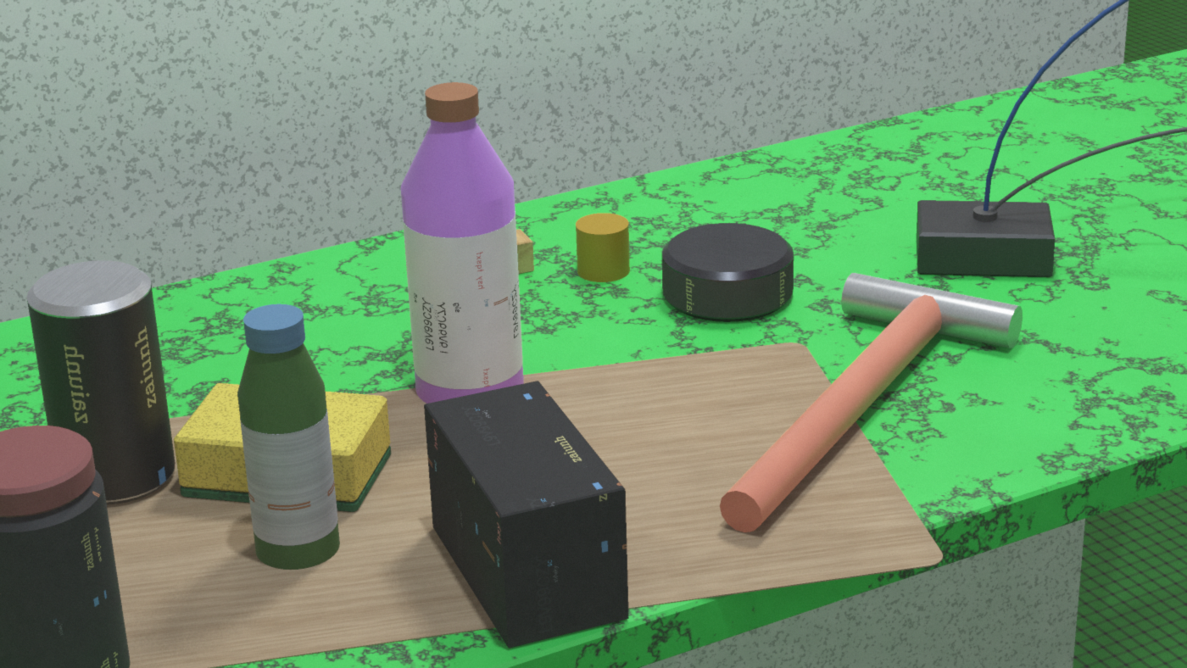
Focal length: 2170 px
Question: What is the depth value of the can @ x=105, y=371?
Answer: Roughly 1.16 m.

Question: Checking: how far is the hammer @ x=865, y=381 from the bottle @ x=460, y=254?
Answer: Approximately 0.24 m.

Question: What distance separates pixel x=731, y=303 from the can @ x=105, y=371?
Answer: Estimated: 0.41 m.

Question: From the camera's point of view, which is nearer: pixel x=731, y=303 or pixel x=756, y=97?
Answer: Going with pixel x=731, y=303.

